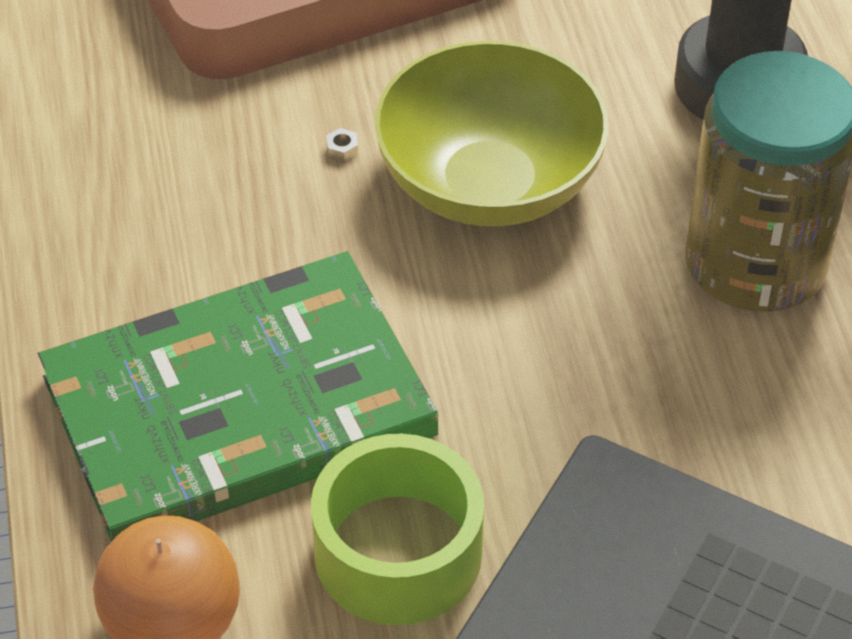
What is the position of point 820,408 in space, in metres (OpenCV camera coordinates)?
(0.232, 0.053, 1.231)

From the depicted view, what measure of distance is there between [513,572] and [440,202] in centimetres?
25.0

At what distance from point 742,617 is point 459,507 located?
16.6cm

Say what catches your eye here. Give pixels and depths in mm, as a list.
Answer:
- jar (770, 180): 1185 mm
- bowl (491, 131): 1371 mm

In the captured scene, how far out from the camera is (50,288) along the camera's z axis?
4.237ft

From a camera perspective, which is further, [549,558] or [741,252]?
[741,252]

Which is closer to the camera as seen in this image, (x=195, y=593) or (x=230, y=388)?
(x=195, y=593)

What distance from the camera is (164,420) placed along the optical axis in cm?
119.8

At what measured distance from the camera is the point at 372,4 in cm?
141.7

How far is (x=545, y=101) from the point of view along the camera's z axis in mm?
1364

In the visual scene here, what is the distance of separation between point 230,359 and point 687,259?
0.290 m

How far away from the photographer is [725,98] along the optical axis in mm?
1194

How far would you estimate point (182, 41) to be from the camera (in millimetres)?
1400

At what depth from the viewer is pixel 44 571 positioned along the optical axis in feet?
3.805

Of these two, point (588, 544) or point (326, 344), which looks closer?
point (588, 544)

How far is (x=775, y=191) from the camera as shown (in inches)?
46.86

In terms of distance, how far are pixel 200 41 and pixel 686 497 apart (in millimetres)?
461

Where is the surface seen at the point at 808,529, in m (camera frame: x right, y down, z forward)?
(0.213, 0.117, 1.163)
